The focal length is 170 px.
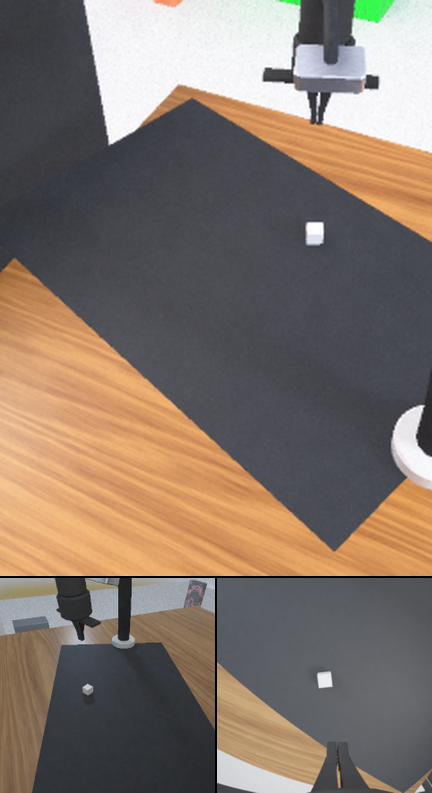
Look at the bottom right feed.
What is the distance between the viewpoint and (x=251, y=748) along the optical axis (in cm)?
31.5

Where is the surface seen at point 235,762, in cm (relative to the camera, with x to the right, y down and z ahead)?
(-87.7, 75.8, 143.1)

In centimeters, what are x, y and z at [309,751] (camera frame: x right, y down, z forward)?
(-2.8, 12.8, 31.5)

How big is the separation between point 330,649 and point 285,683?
94mm

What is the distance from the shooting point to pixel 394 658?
273mm

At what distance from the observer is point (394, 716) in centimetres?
29.8

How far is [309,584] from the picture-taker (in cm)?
24.3

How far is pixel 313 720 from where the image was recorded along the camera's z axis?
0.979ft

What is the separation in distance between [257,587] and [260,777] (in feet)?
5.65

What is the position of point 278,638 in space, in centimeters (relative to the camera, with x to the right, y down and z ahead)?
(-7.4, -7.6, 26.5)

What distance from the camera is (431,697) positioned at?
0.951ft

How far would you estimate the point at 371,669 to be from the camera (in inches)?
10.90

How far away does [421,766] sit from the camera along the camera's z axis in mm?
331

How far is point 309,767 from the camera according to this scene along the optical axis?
1.067 ft
